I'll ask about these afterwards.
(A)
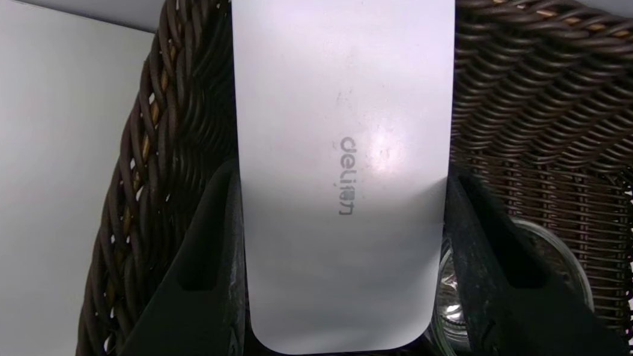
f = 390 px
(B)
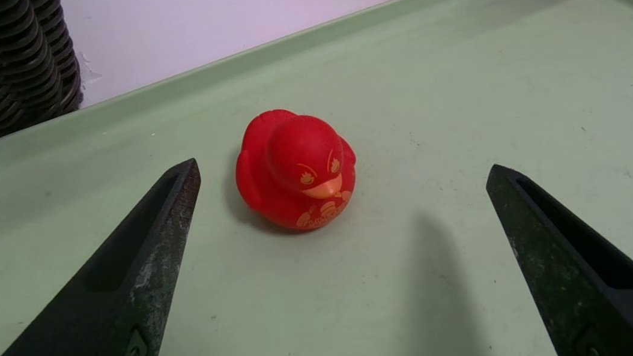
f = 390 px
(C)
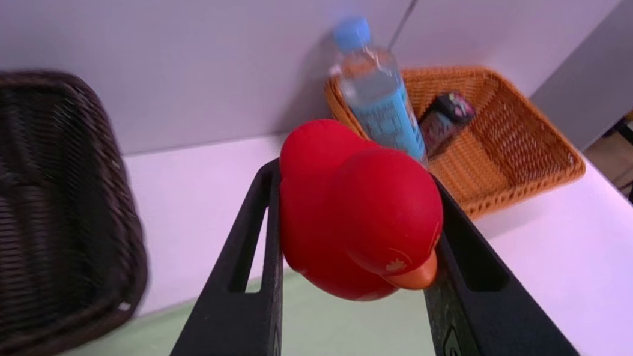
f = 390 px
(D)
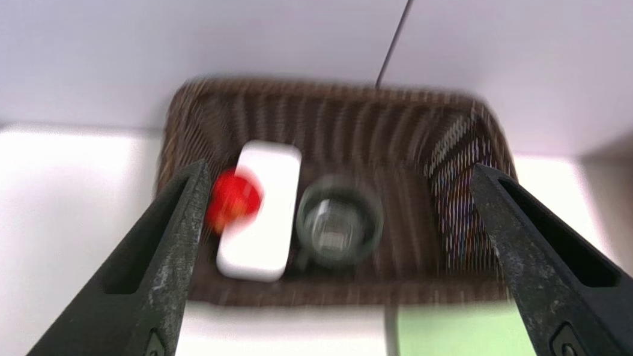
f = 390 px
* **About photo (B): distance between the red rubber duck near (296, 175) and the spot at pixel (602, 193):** 0.128 m
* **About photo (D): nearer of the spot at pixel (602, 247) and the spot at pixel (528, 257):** The spot at pixel (528, 257)
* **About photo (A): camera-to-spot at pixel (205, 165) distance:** 0.163 m
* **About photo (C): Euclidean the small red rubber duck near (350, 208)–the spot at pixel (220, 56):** 0.291 m
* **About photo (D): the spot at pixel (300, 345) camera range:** 0.350 m
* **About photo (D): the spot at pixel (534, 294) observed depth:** 0.088 m
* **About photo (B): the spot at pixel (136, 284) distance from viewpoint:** 0.075 m
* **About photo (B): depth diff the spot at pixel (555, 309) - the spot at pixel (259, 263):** -0.056 m
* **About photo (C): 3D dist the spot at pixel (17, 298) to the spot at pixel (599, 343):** 0.539 m
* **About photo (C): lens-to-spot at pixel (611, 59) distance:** 0.728 m
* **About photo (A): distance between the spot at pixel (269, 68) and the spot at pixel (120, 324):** 0.089 m
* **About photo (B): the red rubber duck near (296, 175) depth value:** 0.124 m
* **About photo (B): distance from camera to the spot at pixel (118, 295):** 0.072 m
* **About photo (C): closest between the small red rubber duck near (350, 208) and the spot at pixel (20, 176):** The small red rubber duck near (350, 208)
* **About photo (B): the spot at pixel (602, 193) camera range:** 0.158 m
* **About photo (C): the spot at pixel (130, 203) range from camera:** 0.240 m
